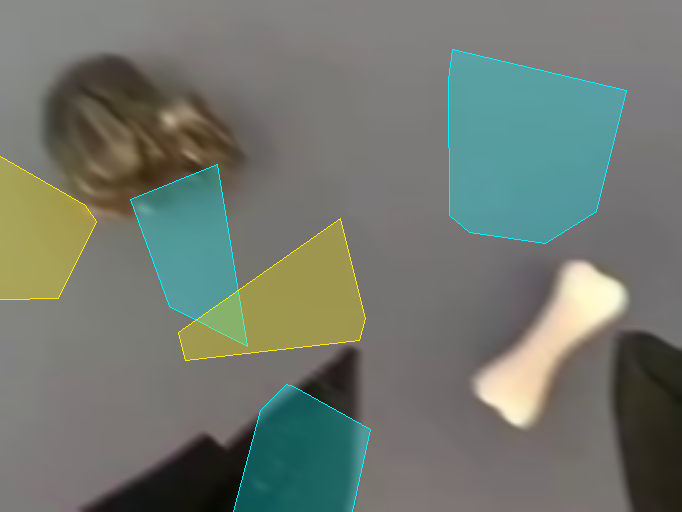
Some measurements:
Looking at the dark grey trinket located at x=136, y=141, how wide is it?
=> Approximately 0.8 inches
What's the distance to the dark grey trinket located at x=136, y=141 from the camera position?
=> Approximately 4.0 inches
